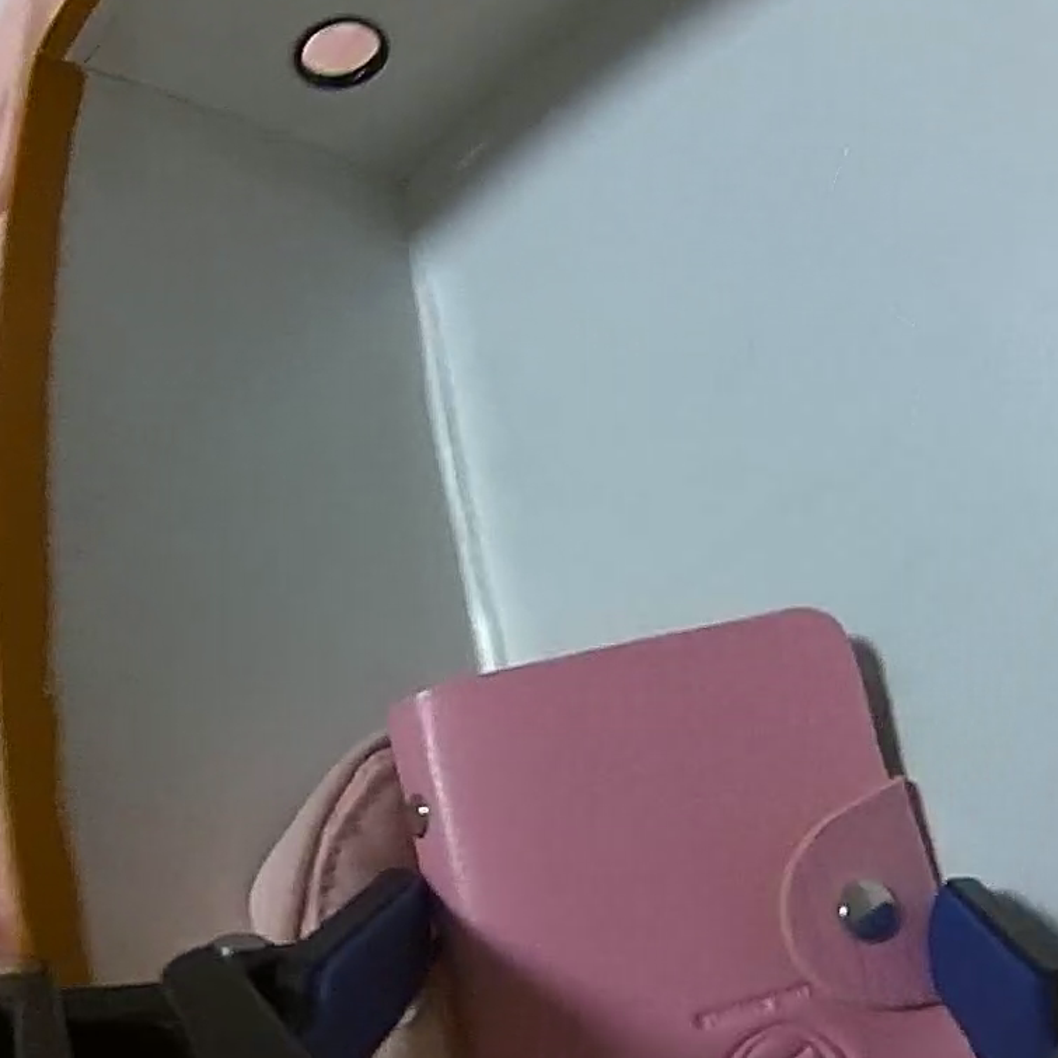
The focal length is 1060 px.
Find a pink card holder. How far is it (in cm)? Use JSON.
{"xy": [657, 823], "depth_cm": 13.6}
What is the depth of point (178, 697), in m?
0.18
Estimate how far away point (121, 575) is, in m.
0.17
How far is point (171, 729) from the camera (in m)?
0.17
